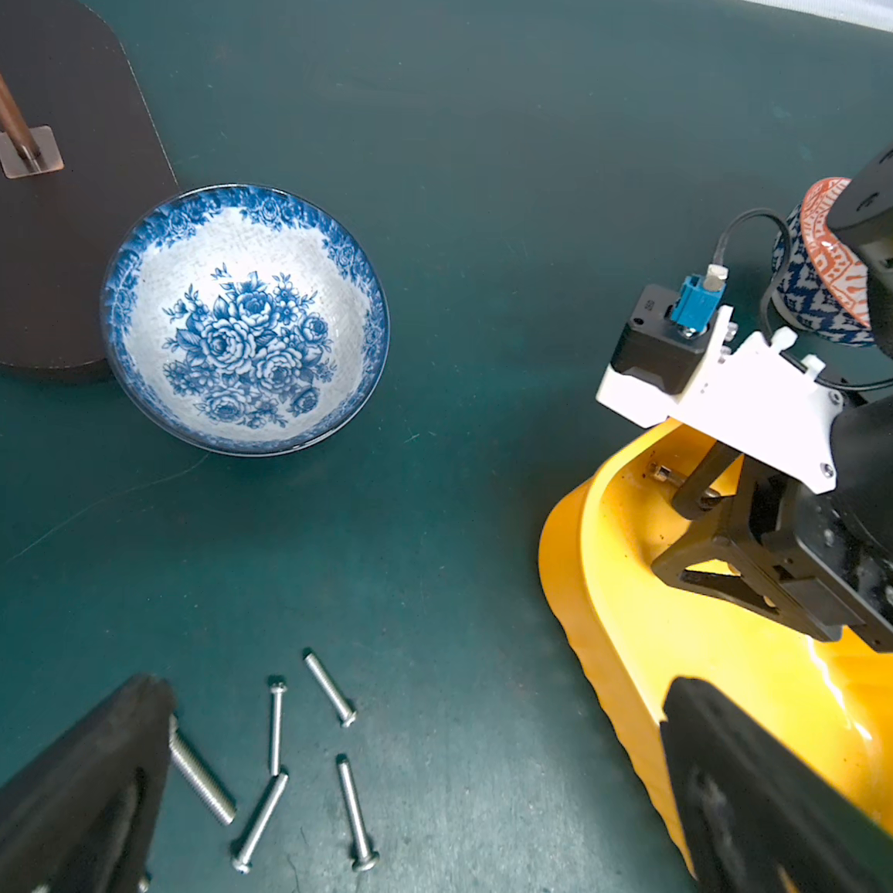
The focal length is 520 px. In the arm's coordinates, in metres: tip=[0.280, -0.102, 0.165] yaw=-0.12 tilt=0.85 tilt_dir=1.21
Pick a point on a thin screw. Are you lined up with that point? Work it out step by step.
Thin screw: pixel (310, 659)
Where the gripper would land, going straight down: (329, 654)
Offset right in the picture ≈ -0.009 m
Offset up in the picture ≈ -0.001 m
Picture right, in the arm's axes = (cos(yaw), sin(yaw)) = (cos(-0.12), sin(-0.12)) = (0.993, -0.120)
Picture up, in the arm's axes = (-sin(yaw), cos(yaw)) = (0.120, 0.993)
Move = offset right × picture right + offset up × picture up = -0.009 × (0.993, -0.120) + (-0.001) × (0.120, 0.993) = (-0.009, 0.000) m
Goal = tip + move = (0.280, -0.102) + (-0.009, 0.000) = (0.271, -0.102) m
Length of the move = √((-0.009)² + 0.000²) = 0.009 m
Lined up (within 0.02 m)? 0.009 < 0.02, so yes
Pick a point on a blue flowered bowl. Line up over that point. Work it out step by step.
Blue flowered bowl: pixel (243, 302)
Where the gripper would land, going straight down: (329, 654)
Offset right in the picture ≈ -0.054 m
Offset up in the picture ≈ 0.154 m
Picture right, in the arm's axes = (cos(yaw), sin(yaw)) = (cos(-0.12), sin(-0.12)) = (0.993, -0.120)
Picture up, in the arm's axes = (-sin(yaw), cos(yaw)) = (0.120, 0.993)
Move = offset right × picture right + offset up × picture up = -0.054 × (0.993, -0.120) + 0.154 × (0.120, 0.993) = (-0.035, 0.159) m
Goal = tip + move = (0.280, -0.102) + (-0.035, 0.159) = (0.245, 0.057) m
Length of the move = √((-0.035)² + 0.159²) = 0.163 m
Lined up before the move (within 0.02 m)? 0.163 ≥ 0.02, so no
